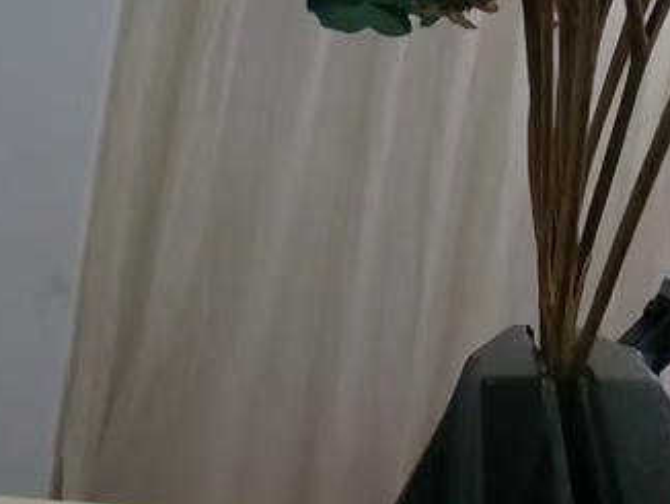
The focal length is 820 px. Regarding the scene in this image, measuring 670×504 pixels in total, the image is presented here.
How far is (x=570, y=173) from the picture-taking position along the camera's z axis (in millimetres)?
81

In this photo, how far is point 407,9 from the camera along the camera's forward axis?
11.7 centimetres

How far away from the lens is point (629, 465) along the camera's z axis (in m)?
0.07

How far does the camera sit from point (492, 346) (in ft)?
0.28
